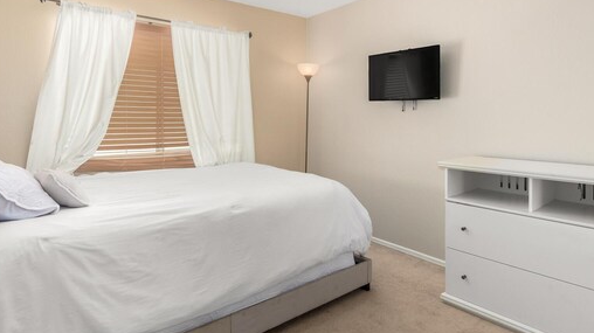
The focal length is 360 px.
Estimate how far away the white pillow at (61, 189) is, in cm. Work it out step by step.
Opposite edges: (34, 173), (88, 205)
Real span: about 32.8 cm
Span in the image = sqrt((88 - 34)^2 + (205 - 173)^2) = 63 px
Distance = focal length * real span / span in the image = 360 * 32.8 / 63 = 187.4 cm
